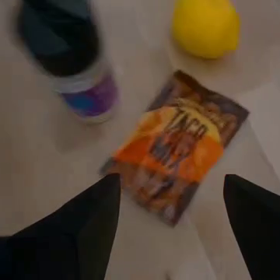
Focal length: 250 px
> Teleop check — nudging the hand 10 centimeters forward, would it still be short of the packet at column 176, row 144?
Yes
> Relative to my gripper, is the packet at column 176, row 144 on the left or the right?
For the packet at column 176, row 144, it's right.
